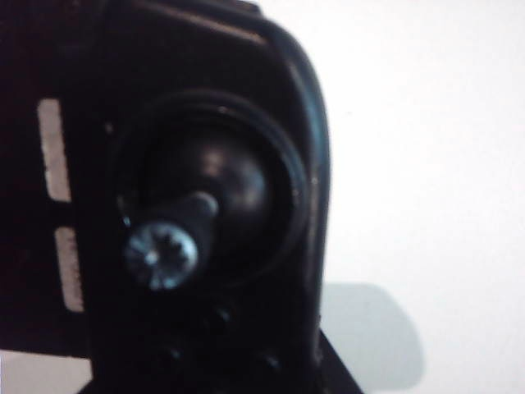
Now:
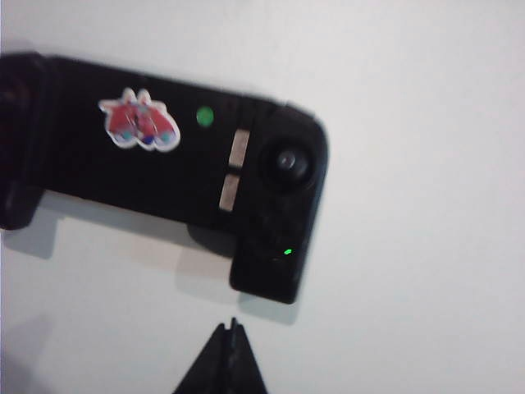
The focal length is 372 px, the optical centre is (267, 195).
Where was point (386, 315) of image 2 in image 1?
out of view
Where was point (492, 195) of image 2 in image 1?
out of view
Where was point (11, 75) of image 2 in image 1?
out of view
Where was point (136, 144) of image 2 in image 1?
out of view
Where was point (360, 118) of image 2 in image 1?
out of view
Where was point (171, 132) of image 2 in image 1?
out of view
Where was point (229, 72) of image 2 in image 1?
out of view
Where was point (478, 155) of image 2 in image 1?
out of view
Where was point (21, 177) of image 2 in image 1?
out of view
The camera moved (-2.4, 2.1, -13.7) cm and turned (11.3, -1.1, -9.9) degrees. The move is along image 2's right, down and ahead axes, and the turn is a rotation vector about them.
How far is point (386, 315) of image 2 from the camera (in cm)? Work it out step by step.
Same point in image 1: out of view, so can't triangulate
Estimated depth ≈ 22.9 cm
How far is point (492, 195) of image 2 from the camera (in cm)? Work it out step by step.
Same point in image 1: out of view, so can't triangulate
Estimated depth ≈ 21.1 cm
